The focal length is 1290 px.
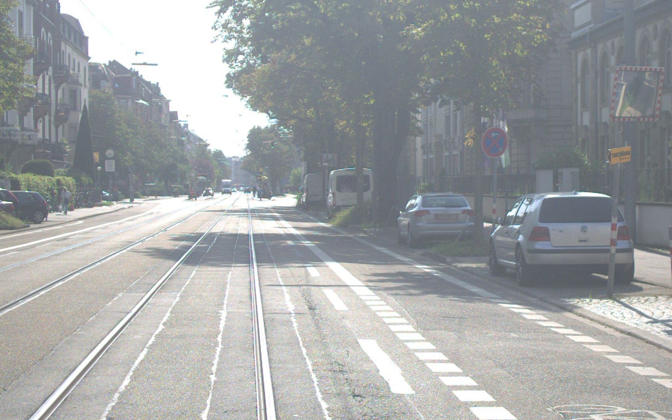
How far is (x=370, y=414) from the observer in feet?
27.9

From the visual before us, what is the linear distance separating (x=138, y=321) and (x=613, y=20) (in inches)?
1753

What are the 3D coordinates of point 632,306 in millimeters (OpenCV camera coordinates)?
(3763, 1214, 16334)

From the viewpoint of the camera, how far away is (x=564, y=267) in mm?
18958

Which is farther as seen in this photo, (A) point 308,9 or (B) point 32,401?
(A) point 308,9

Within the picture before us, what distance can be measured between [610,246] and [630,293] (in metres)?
1.57

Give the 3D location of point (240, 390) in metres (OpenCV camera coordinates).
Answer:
(-0.68, 1.28, 9.22)

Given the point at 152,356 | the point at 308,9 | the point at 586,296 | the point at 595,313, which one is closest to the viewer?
the point at 152,356

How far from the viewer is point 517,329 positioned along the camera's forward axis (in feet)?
44.9

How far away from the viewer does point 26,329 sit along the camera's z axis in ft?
43.1

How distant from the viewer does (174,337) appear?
1248cm

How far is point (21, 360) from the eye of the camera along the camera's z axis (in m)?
11.0

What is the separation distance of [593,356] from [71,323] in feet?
18.0

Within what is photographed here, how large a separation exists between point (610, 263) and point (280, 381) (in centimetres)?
1009

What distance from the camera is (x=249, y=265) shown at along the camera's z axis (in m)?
23.6

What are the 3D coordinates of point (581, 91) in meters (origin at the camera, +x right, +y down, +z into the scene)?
(13.02, -6.24, 68.39)

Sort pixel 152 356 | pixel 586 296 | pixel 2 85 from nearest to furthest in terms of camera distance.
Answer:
pixel 152 356
pixel 586 296
pixel 2 85

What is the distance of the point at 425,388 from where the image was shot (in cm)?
970

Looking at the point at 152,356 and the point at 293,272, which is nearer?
the point at 152,356

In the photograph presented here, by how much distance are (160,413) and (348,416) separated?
48.6 inches

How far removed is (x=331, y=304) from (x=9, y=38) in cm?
3035

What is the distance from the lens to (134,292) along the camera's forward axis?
57.9 feet
